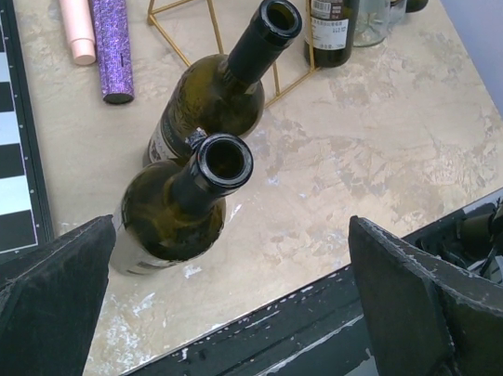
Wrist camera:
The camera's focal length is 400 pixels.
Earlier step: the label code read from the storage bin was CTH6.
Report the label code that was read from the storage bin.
The label code read from the storage bin was CTH6.
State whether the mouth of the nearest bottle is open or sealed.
The mouth of the nearest bottle is open.
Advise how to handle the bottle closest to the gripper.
Grip it gently but firmly, keeping it upright.
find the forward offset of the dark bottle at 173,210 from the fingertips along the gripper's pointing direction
Approximately 6.0 cm
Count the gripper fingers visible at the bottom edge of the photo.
There are two gripper fingers.
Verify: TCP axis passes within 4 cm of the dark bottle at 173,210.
Nope
